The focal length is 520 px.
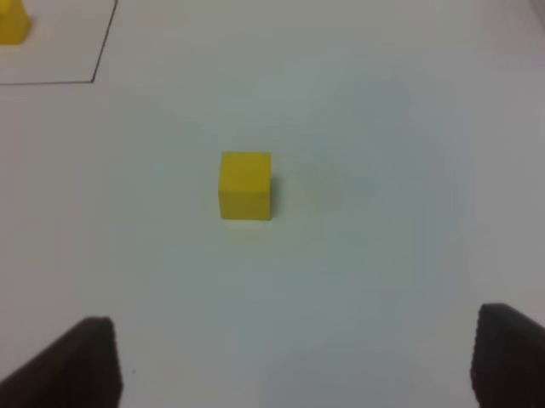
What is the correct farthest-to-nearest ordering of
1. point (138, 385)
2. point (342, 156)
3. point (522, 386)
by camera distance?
point (342, 156) > point (138, 385) > point (522, 386)

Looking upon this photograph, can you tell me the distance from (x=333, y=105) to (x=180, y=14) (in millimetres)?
219

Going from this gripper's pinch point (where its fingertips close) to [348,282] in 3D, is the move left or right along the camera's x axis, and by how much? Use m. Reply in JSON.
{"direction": "right", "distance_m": 0.052}

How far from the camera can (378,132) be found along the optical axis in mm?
478

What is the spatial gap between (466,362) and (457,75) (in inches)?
11.92

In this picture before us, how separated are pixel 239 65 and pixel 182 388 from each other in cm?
32.9

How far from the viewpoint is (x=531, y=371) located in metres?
0.094

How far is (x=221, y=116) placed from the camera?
48.7 centimetres

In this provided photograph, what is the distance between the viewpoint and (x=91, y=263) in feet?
1.272

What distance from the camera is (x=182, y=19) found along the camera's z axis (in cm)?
57.9

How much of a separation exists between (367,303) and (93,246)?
209 millimetres

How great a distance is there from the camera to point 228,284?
0.379 metres

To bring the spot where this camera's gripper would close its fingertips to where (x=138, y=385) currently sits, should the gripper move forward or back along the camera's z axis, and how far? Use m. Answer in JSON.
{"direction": "forward", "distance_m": 0.213}

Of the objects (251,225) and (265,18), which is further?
(265,18)

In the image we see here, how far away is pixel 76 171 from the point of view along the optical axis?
44.3 centimetres

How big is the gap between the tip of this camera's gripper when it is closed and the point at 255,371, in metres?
0.234

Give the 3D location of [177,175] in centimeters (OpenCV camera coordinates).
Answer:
(-8.2, -2.5, 44.2)

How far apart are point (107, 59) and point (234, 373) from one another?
356mm

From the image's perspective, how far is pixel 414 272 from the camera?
387mm

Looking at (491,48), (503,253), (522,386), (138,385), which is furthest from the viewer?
(491,48)

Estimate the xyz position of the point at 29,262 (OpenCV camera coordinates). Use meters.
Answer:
(-0.181, 0.043, 0.388)

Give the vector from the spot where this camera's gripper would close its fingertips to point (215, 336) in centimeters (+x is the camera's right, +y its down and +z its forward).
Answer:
(-4.2, 6.0, 23.4)

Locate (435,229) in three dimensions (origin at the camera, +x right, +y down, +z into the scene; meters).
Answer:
(0.127, 0.019, 0.411)

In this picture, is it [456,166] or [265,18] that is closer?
[456,166]

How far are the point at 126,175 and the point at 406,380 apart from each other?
0.893 ft

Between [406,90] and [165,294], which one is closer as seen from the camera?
[165,294]

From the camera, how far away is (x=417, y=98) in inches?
19.93
